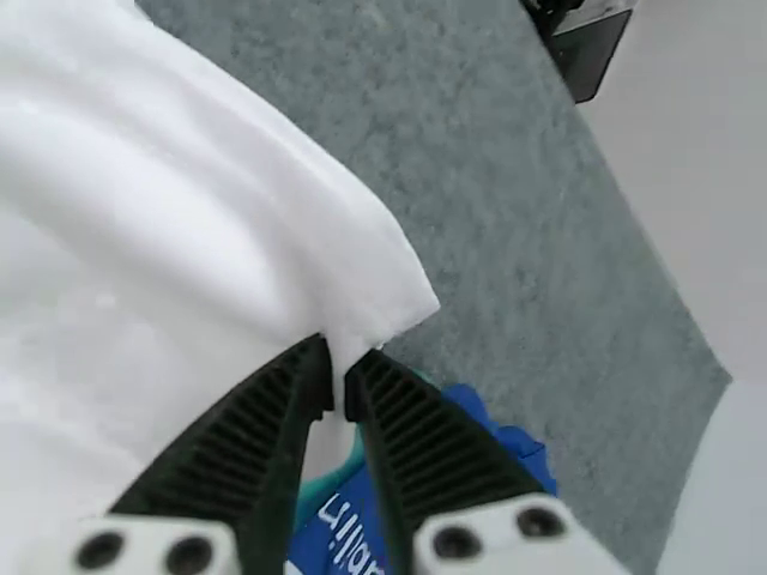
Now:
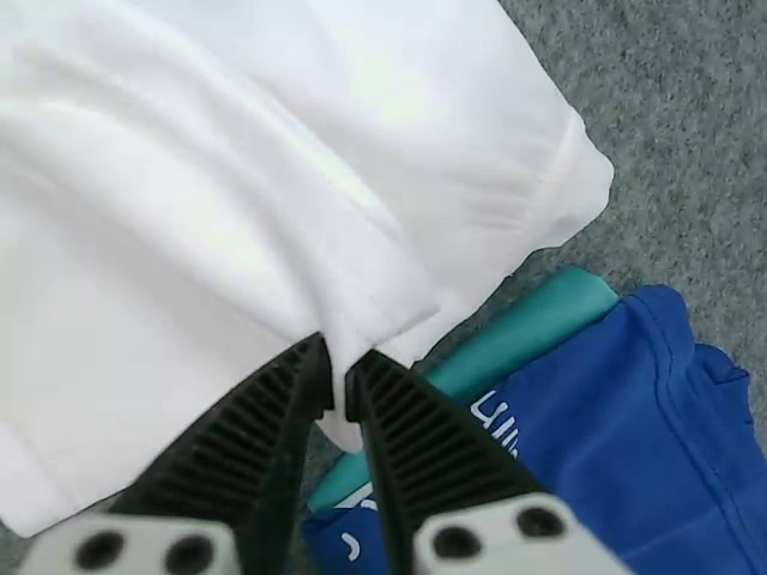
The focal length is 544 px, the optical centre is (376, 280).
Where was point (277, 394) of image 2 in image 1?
on the gripper
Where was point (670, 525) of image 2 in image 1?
out of view
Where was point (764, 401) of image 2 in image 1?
[579, 468]
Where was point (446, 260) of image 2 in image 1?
hidden
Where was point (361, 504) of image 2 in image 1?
out of view
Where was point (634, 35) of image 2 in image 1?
[415, 196]
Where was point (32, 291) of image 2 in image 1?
out of view
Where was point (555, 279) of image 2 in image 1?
hidden
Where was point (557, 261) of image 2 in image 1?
hidden
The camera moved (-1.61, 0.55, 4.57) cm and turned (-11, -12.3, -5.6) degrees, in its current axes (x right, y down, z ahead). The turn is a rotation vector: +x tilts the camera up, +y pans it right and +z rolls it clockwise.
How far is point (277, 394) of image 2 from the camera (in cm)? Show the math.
Match in image 1: it moves with the camera, so can't triangulate
Depth ~ 11.1 cm
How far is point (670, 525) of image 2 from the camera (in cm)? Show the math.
Match in image 1: out of view, so can't triangulate
Depth ~ 23.6 cm
